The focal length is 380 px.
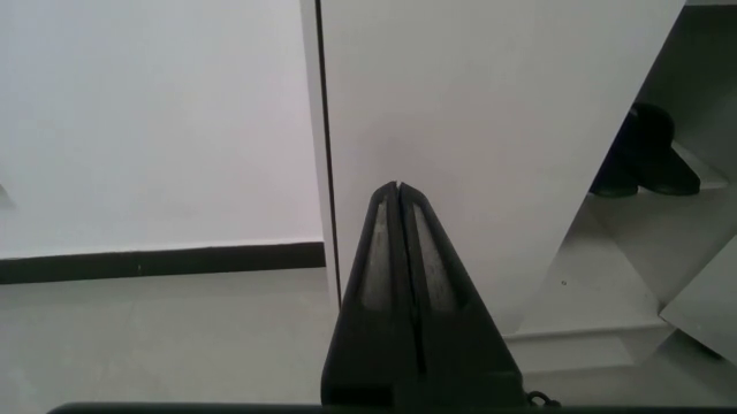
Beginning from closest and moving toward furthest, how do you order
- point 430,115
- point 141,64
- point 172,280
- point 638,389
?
point 430,115 < point 141,64 < point 638,389 < point 172,280

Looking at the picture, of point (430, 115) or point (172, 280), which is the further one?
point (172, 280)

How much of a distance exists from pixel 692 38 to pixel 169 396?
946 millimetres

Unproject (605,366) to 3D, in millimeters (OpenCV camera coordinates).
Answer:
(423, 277, 669)

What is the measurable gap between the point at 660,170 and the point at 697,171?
7.6 centimetres

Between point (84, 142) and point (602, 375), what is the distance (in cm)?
95.9

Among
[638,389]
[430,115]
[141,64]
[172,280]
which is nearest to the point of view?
[430,115]

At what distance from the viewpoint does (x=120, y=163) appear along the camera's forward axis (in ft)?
2.057

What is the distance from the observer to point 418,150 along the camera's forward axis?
308mm

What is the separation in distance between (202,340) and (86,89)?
1.500 feet

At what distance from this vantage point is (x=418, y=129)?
0.969 feet

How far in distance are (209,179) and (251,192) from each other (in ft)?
0.245

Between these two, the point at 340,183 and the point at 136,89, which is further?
the point at 136,89

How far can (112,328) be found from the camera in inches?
28.29

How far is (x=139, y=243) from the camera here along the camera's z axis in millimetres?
745

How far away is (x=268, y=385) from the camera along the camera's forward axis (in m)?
0.647

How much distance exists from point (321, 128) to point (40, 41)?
484 mm

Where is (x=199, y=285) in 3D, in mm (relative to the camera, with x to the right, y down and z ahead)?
(-345, 155, 780)

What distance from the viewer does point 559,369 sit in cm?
66.3

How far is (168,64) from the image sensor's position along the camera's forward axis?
0.530m

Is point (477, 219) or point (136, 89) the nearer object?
point (477, 219)

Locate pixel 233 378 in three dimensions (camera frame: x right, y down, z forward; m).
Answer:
(-0.233, 0.292, 0.654)

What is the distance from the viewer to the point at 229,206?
70.2cm
